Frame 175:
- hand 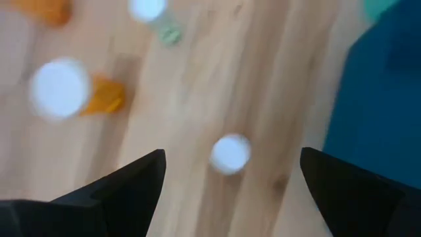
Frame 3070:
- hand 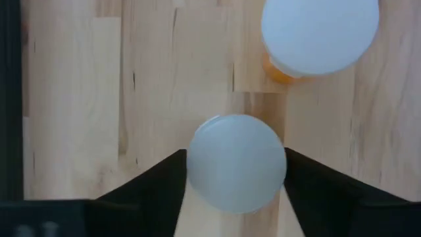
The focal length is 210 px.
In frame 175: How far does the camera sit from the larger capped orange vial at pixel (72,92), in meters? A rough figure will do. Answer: 0.15
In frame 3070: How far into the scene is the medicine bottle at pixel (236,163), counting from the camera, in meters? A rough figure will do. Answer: 0.09
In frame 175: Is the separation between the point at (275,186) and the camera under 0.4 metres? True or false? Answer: True.
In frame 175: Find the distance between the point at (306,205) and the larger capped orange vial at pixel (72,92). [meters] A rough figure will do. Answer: 0.23
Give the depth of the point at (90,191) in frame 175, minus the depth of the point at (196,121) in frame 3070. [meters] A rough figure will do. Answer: -0.10
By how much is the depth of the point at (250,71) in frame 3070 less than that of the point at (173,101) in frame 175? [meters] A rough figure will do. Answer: 0.06
